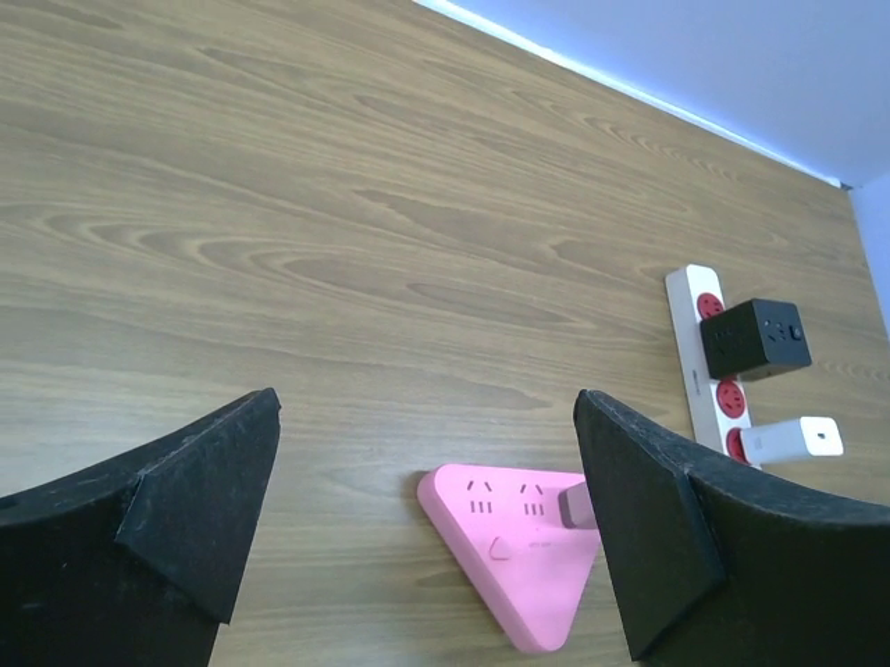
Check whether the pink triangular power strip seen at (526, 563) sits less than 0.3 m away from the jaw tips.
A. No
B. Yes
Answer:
B
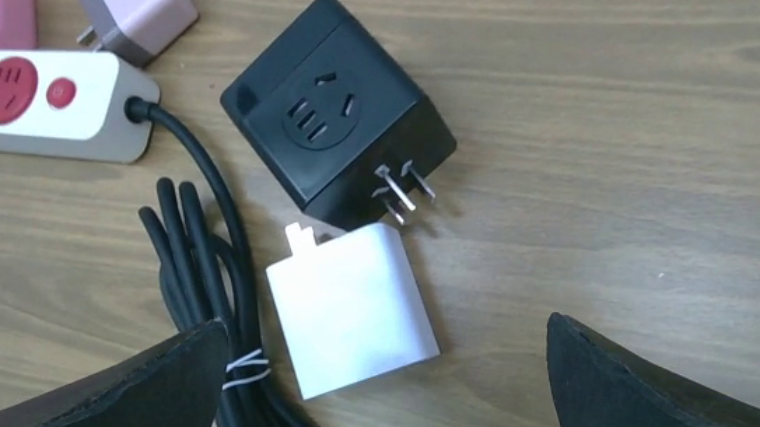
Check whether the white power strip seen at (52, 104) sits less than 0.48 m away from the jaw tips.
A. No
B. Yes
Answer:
B
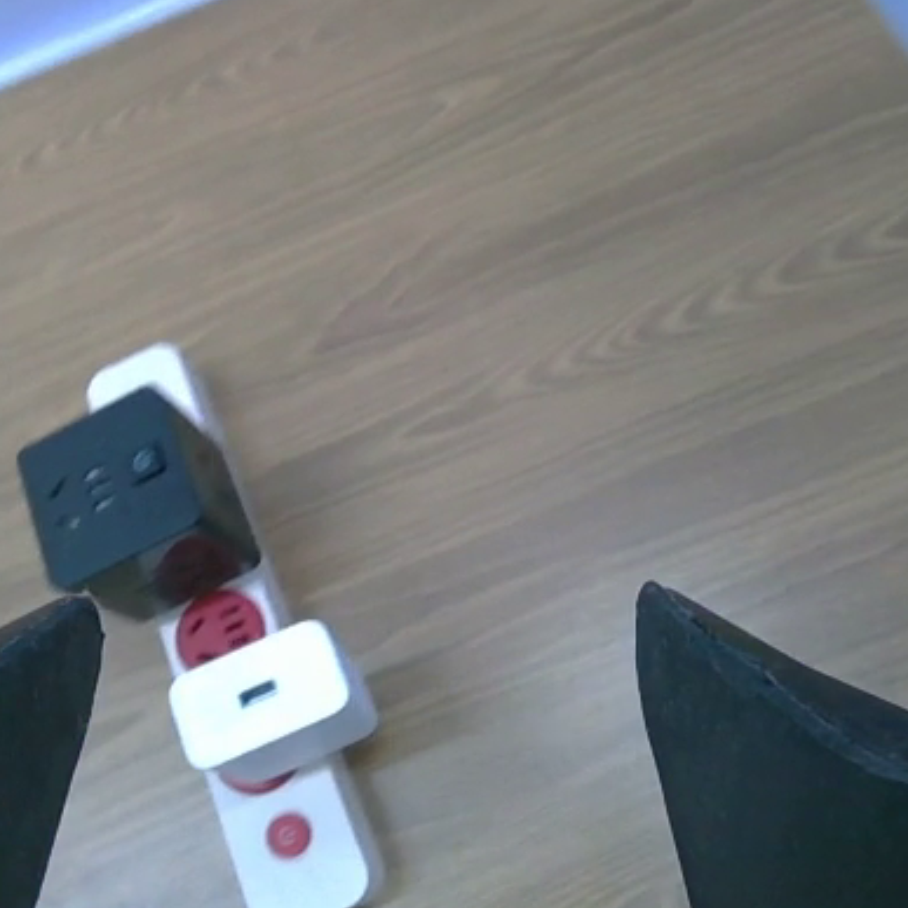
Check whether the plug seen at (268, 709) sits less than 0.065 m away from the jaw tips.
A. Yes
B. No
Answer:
B
